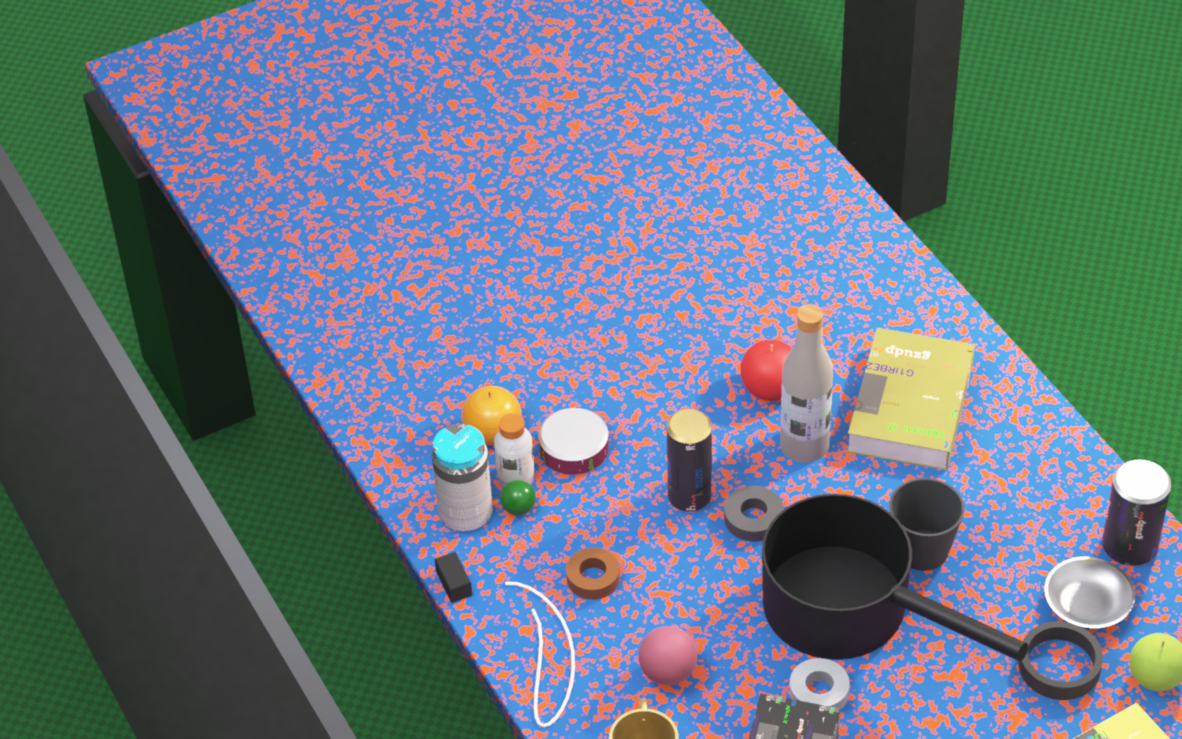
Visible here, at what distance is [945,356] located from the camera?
3.32 meters

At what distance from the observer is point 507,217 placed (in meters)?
3.56

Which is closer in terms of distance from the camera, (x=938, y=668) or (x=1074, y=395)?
(x=938, y=668)

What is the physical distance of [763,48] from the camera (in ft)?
15.85

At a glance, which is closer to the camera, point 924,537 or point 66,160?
point 924,537

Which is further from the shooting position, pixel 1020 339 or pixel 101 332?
pixel 1020 339

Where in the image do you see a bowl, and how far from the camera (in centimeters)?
(1090, 592), 310.9 centimeters

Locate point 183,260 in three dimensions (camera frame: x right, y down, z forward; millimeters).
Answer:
(-602, -162, 3962)

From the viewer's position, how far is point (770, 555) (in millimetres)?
3107

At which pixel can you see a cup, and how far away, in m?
(928, 519), 3.168 m

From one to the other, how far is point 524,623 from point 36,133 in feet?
6.54

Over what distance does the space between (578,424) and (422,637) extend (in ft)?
2.64

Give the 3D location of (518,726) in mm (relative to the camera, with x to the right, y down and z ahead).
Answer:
(-81, 401, 3013)

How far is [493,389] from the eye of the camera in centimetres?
326.9

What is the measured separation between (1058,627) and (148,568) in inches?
40.97

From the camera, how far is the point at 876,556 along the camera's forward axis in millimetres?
3147

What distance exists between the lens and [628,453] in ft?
10.76

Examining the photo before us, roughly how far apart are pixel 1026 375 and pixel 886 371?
18.2 centimetres

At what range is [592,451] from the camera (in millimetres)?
3238
